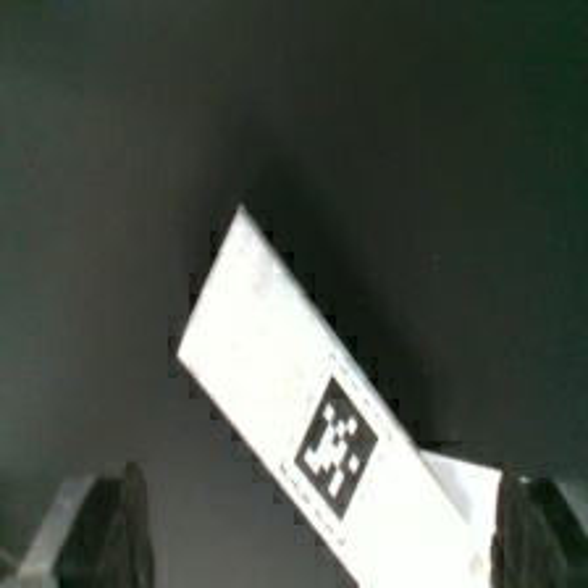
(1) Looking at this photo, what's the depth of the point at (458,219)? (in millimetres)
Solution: Roughly 160 mm.
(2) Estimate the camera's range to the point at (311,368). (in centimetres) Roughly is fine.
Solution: 13 cm.
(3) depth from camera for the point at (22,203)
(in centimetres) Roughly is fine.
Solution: 14 cm from the camera.
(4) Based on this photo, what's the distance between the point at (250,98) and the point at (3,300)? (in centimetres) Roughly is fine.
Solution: Estimated: 9 cm.
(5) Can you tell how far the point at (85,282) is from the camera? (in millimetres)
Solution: Maybe 144 mm.
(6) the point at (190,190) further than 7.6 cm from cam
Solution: yes
